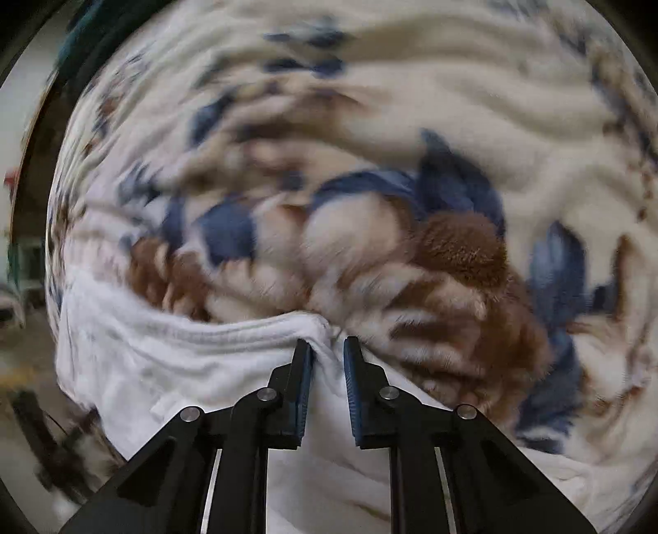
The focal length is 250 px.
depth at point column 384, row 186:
10.6 cm
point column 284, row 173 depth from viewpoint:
12.0 cm
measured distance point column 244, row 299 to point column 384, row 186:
8.5 cm
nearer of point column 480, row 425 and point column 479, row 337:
point column 480, row 425
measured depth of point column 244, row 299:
12.2 cm
